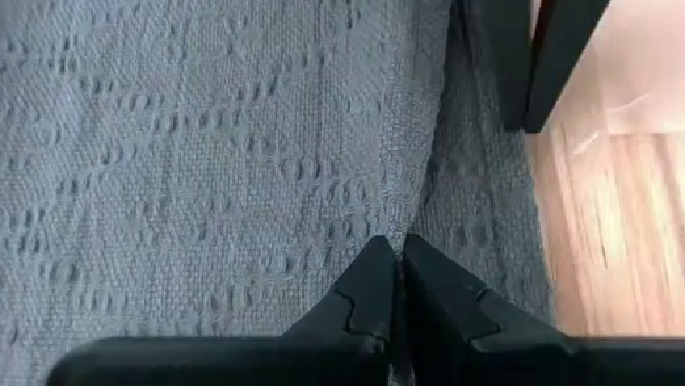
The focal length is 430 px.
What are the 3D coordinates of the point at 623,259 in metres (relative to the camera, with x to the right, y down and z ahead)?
(0.078, 0.018, 0.114)

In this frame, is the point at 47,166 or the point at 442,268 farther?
the point at 47,166

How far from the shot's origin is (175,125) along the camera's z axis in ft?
0.500

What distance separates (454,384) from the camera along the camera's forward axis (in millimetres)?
64

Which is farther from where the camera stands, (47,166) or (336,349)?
(47,166)

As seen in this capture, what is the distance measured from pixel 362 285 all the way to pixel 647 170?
3.88 inches

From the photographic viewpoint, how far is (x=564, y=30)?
0.094 metres

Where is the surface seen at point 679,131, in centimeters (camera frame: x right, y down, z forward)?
(9.9, -1.8, 12.0)

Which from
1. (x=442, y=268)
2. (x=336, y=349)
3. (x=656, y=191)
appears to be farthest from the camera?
(x=656, y=191)

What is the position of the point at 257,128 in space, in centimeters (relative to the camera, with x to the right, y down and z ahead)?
(-2.9, -2.3, 14.8)

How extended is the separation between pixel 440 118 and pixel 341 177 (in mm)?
38

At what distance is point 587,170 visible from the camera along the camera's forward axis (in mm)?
122

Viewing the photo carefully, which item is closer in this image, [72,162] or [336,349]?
[336,349]

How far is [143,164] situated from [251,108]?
0.042m

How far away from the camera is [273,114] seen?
14.9 centimetres

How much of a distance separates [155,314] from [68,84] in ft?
0.308

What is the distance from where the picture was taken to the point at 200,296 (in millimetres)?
135

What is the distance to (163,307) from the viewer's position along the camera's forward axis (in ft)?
0.448

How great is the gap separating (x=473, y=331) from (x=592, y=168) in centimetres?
8.7

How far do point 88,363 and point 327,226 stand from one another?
0.101m

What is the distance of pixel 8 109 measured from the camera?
6.41 inches

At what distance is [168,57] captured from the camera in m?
0.160

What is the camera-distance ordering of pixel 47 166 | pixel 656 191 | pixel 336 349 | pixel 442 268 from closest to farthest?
pixel 336 349 < pixel 442 268 < pixel 656 191 < pixel 47 166
